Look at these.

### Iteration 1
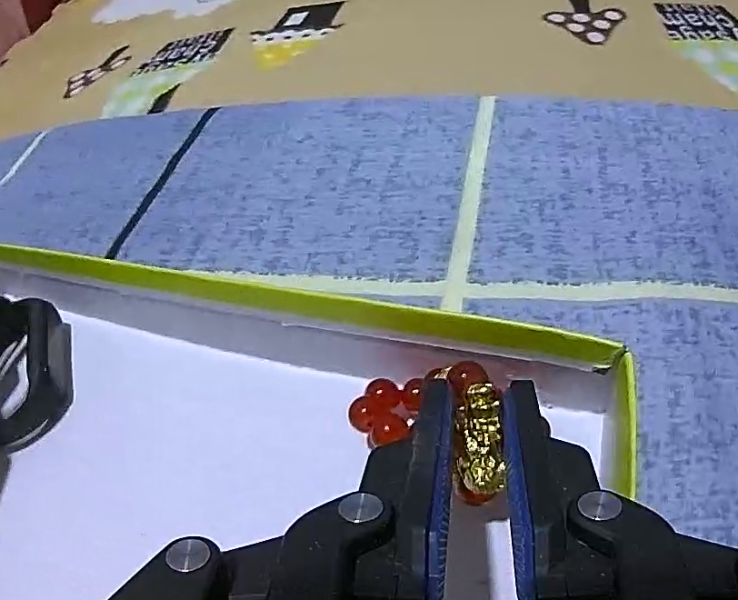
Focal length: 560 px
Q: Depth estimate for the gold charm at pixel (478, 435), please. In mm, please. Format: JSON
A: {"result_mm": 120}
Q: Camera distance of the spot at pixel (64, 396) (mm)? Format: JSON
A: {"result_mm": 182}
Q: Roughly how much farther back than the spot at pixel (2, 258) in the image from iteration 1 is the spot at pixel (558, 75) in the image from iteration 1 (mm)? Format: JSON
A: {"result_mm": 178}

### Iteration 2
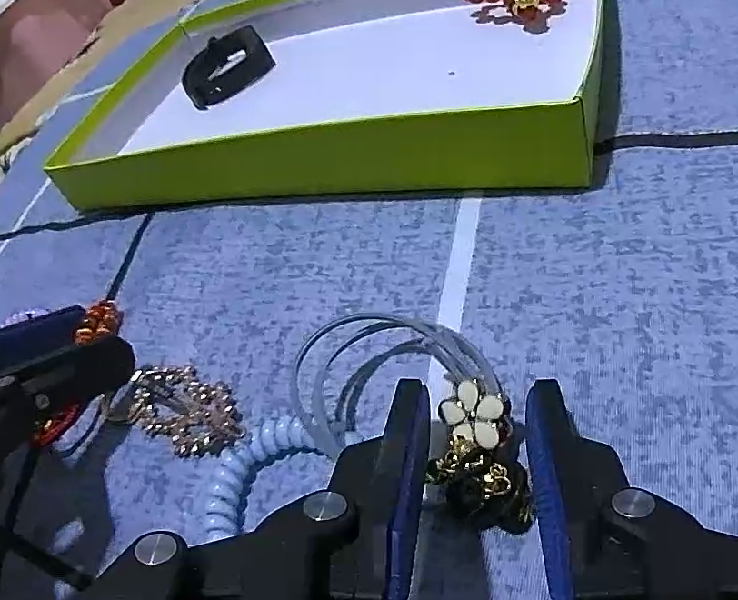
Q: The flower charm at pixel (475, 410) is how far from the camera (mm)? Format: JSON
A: {"result_mm": 121}
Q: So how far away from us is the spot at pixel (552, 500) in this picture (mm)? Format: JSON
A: {"result_mm": 81}
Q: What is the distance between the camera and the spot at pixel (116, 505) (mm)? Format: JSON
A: {"result_mm": 160}
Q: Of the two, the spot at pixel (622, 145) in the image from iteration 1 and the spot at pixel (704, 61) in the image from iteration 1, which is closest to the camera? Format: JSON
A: {"result": "spot at pixel (622, 145) in the image from iteration 1"}
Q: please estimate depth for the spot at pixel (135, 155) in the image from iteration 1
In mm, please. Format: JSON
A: {"result_mm": 290}
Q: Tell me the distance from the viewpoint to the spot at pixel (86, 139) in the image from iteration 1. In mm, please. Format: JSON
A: {"result_mm": 320}
